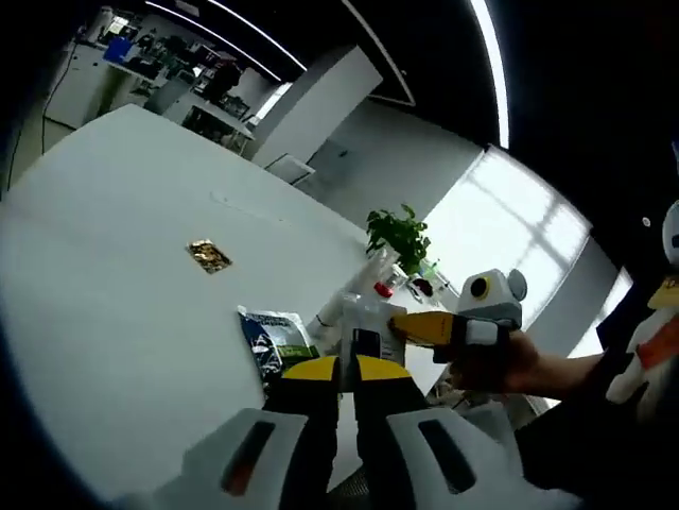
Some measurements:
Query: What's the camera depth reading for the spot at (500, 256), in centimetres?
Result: 209 centimeters.
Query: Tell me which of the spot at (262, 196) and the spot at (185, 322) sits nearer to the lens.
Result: The spot at (185, 322).
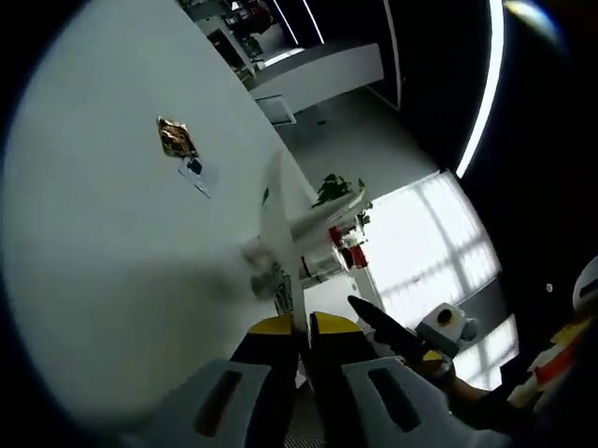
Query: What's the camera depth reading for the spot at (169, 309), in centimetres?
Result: 12 centimeters.
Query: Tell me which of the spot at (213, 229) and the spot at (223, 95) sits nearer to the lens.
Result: The spot at (213, 229).
